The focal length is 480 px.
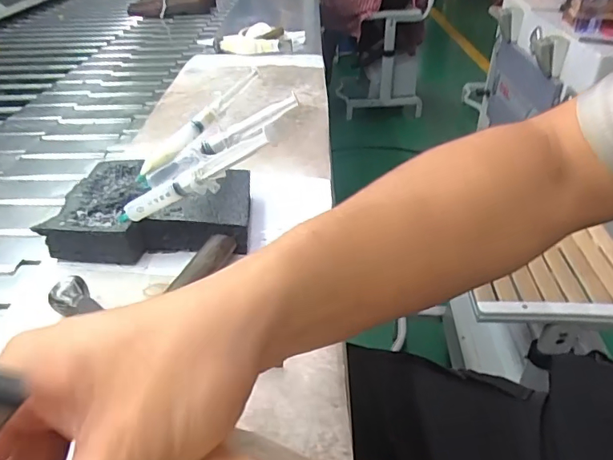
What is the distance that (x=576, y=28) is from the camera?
4.446 feet

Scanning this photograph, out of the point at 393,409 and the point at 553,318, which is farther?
the point at 553,318

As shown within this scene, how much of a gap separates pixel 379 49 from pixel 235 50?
1.791m

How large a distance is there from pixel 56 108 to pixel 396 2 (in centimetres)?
212.8

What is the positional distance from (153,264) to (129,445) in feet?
0.840

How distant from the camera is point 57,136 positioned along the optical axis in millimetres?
751

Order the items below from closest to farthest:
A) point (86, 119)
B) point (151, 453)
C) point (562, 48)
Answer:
point (151, 453), point (86, 119), point (562, 48)

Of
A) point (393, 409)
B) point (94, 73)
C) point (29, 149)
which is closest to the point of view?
point (393, 409)

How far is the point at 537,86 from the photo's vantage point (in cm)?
150.1

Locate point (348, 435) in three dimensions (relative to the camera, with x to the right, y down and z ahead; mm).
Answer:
(24, 119, 277)

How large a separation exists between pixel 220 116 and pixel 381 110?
227.6 centimetres

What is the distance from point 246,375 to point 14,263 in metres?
0.415

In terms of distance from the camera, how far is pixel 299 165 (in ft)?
1.789

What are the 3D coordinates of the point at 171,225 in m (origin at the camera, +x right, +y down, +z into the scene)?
(-0.113, -0.004, 0.397)

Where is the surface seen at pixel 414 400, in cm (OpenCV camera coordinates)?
(10.5, 16.6, 46.9)

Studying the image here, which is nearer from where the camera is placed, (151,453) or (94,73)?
(151,453)

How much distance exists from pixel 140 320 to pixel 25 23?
1686 mm

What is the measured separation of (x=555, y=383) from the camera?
42.4 cm

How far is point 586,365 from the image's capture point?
0.426m

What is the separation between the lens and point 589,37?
1.305 m

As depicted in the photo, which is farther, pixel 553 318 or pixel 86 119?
pixel 86 119

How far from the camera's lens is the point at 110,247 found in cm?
39.1

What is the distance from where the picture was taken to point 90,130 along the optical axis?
2.539 ft
